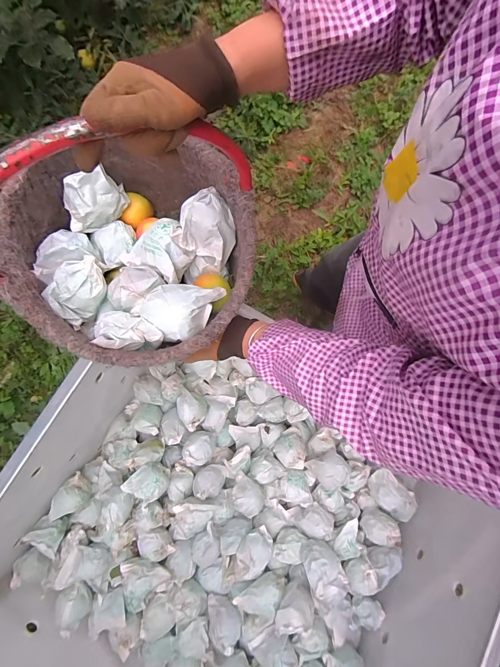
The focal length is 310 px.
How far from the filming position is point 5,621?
0.806m

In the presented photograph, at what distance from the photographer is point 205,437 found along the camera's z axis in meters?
1.006

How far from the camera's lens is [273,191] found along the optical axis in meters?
1.591

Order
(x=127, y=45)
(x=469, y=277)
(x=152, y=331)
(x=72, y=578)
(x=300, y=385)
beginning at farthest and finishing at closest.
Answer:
(x=127, y=45)
(x=72, y=578)
(x=152, y=331)
(x=300, y=385)
(x=469, y=277)

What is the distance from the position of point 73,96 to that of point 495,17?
1.870 m

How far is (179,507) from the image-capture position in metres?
0.915

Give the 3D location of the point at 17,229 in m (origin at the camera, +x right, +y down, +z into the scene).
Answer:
(-0.350, -0.156, 0.465)

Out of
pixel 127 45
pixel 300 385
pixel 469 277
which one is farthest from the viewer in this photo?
pixel 127 45

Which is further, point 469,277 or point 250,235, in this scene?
point 250,235

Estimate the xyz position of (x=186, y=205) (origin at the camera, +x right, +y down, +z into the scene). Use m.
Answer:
(-0.107, -0.217, 0.524)

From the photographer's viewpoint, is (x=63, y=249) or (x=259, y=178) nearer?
(x=63, y=249)

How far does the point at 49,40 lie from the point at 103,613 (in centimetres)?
167.2

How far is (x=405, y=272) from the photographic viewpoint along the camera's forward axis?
226 mm

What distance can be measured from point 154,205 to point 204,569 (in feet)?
3.372

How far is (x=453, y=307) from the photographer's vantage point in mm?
190

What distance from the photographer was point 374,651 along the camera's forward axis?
0.836 metres

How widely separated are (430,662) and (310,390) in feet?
2.646

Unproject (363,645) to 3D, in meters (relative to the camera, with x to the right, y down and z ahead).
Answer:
(0.322, 0.884, 0.876)

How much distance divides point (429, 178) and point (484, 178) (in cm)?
3.6

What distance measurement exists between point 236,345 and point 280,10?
0.391m

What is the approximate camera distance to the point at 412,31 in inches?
11.13

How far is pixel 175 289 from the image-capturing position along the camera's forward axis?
478 mm
